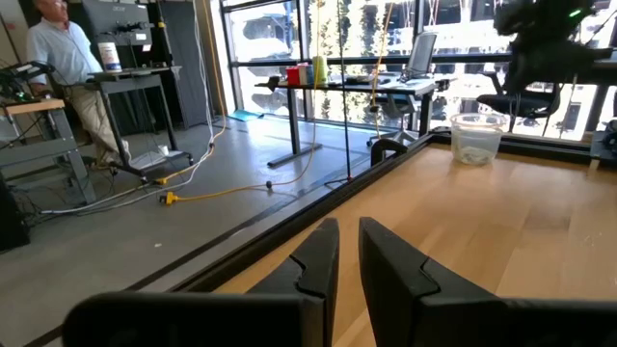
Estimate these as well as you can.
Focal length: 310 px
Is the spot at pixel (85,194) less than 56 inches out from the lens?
no
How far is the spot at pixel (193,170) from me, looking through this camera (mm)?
2991 millimetres
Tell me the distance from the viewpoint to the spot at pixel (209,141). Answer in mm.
3774 millimetres
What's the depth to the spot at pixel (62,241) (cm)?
199.7 centimetres
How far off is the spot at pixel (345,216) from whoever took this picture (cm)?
48.2 centimetres
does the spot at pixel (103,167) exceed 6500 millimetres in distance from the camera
no
